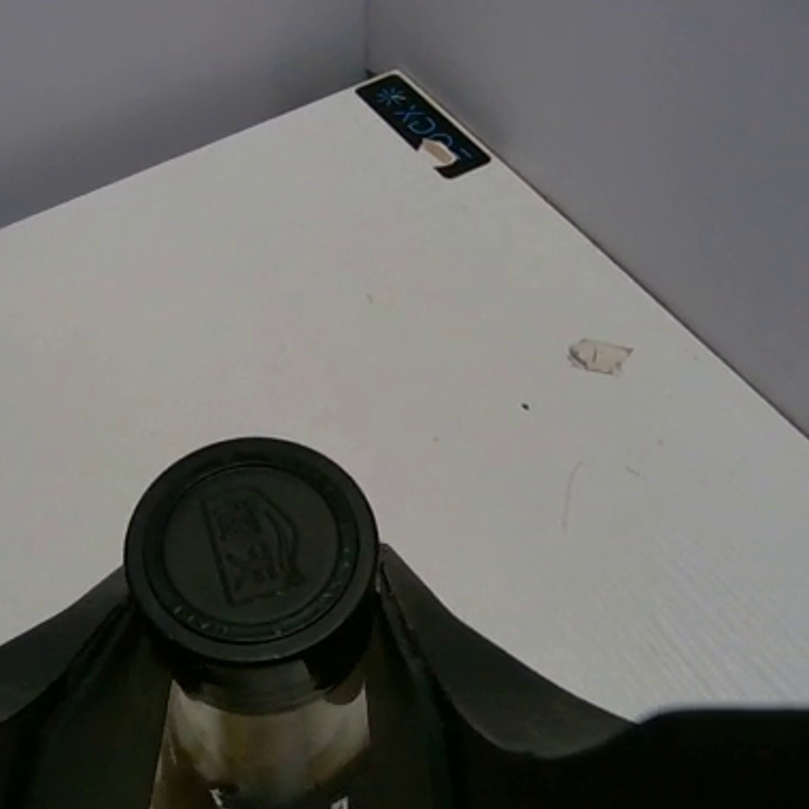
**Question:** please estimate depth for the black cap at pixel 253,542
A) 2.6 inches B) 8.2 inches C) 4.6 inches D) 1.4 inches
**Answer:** C)

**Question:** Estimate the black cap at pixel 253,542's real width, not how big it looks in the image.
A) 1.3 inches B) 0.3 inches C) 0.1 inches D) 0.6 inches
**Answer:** A)

